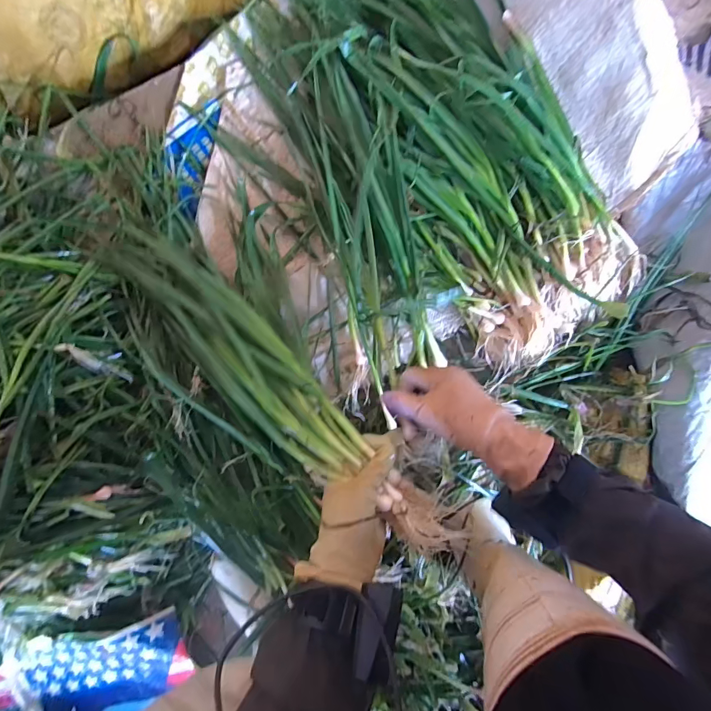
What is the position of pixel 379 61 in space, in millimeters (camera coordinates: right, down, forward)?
(34, -411, 552)

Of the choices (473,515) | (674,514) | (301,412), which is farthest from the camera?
(473,515)

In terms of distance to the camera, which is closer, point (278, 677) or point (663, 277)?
point (278, 677)

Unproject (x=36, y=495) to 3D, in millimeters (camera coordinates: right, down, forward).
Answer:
(-358, 157, 443)

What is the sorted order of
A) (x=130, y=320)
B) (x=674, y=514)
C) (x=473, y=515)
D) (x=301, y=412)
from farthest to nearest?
(x=130, y=320) → (x=473, y=515) → (x=301, y=412) → (x=674, y=514)

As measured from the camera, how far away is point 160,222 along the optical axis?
592 mm

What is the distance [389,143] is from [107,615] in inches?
30.53

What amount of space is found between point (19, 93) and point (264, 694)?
0.930 meters

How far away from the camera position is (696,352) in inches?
19.63

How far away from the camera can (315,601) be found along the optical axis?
34.7cm

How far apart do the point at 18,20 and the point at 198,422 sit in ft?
2.170

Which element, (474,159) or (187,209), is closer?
(474,159)

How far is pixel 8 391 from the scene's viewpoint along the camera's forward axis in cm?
44.7

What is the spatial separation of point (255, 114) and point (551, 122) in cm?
42.7

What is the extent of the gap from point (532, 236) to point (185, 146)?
532 millimetres

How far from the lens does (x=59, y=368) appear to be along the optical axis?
498mm

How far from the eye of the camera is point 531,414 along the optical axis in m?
0.547

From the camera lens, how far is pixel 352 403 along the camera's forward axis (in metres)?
0.578

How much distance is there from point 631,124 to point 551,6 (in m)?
0.184

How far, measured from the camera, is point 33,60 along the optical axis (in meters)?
0.638

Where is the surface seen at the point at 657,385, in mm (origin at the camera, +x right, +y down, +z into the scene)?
(386, 39, 505)

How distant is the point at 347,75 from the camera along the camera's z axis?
1.803ft

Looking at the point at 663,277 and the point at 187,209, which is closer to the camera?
the point at 663,277
